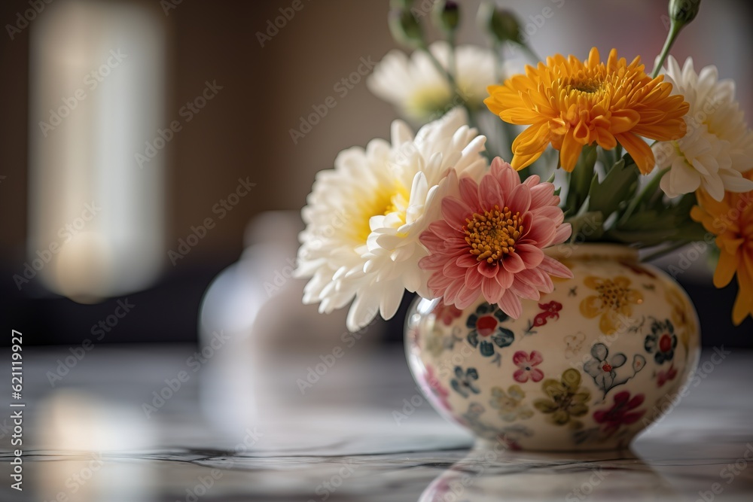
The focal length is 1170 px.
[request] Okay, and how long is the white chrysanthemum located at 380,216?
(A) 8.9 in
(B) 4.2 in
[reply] (B) 4.2 in
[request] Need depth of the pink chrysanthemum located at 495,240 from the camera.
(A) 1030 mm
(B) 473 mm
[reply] (B) 473 mm
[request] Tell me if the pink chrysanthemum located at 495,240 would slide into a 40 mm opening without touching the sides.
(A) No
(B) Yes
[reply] (A) No
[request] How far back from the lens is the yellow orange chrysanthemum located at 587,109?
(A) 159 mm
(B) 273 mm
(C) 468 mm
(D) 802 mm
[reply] (C) 468 mm
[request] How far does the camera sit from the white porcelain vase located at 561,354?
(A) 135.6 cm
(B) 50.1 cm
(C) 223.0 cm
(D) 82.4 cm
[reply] (B) 50.1 cm
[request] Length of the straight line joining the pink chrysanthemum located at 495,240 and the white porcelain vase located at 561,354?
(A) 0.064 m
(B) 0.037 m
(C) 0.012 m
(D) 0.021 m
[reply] (A) 0.064 m
